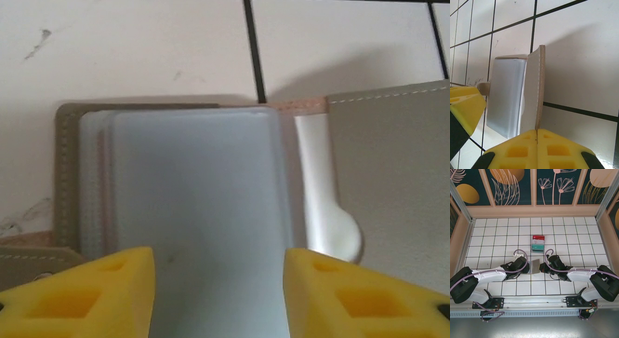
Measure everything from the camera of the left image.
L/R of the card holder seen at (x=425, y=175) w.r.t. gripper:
right
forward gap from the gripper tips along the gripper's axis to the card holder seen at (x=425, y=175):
0.037 m
